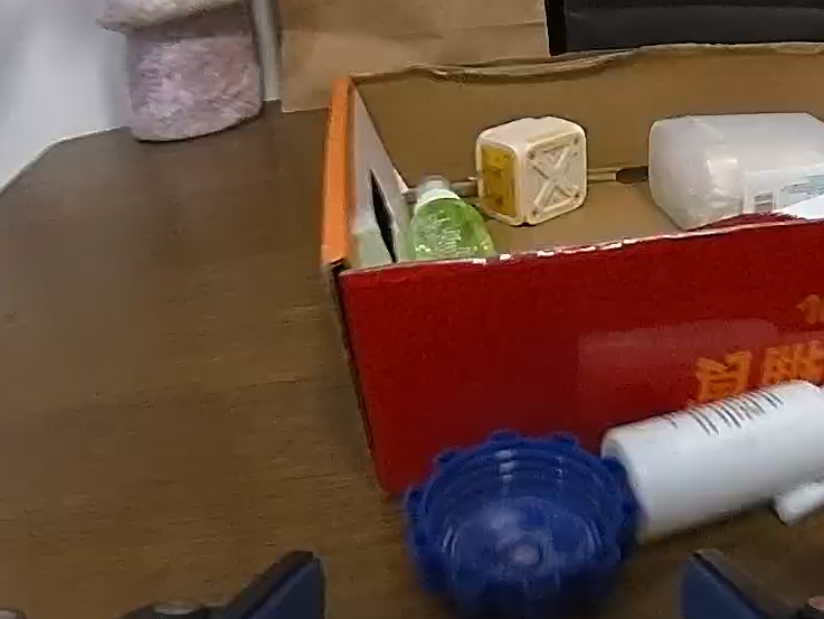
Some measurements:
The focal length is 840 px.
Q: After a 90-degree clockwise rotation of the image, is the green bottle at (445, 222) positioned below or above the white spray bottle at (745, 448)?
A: above
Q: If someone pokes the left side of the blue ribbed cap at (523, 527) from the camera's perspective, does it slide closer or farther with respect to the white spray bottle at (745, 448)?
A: closer
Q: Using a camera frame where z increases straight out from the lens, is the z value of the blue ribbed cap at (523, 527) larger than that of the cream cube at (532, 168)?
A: no
